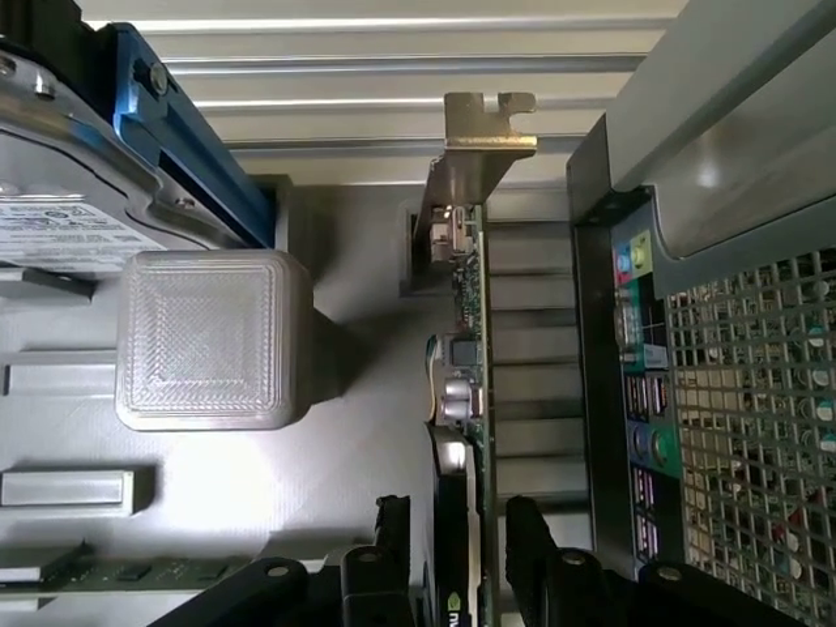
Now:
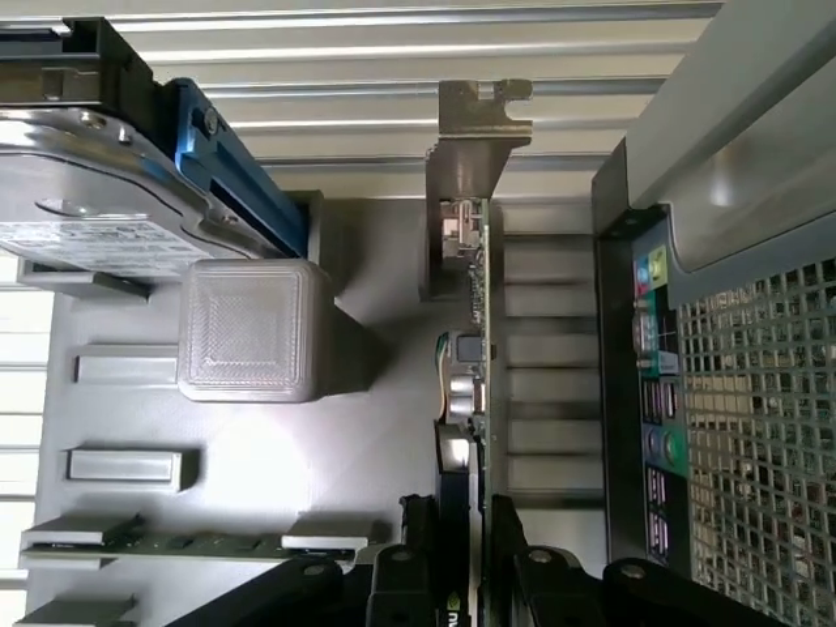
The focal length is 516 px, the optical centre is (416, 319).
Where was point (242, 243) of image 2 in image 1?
[200, 232]
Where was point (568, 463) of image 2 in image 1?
[553, 462]
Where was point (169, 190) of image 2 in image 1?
[108, 163]
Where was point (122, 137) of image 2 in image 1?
[40, 88]
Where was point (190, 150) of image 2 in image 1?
[132, 111]
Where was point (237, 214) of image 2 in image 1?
[193, 197]
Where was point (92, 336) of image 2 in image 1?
[25, 341]
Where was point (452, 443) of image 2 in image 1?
[448, 446]
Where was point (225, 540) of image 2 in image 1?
[184, 564]
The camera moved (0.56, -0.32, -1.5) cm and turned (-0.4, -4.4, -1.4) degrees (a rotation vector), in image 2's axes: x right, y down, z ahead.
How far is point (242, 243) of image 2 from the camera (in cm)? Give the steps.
Same point in image 1: (200, 232)
Lens distortion: small
Without the rotation = (200, 232) rotated by (0.4, 4.4, 1.4) degrees = (247, 226)
Parallax in y = 226 - 243 = -17 px
Pixels from centre = 226 - 319 = -93 px
Depth = (focal length * move down - pixels from centre * move ahead) / parallax = (516 * (-0.32) - (-93) * (-1.5)) / (-17) = (-165.12 - 139.5) / (-17) = -304.62 / (-17) = 17.9 cm
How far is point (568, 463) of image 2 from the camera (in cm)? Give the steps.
Same point in image 1: (553, 462)
Lens distortion: small
Without the rotation = (553, 462) rotated by (0.4, 4.4, 1.4) degrees = (592, 465)
Parallax in x = 592 - 568 = 24 px
Pixels from centre = 592 - 416 = 176 px
Depth = (focal length * move right - pixels from centre * move ahead) / parallax = (516 * 0.56 - 176 * (-1.5)) / 24 = (288.96 - (-264)) / 24 = 552.96 / 24 = 23.0 cm
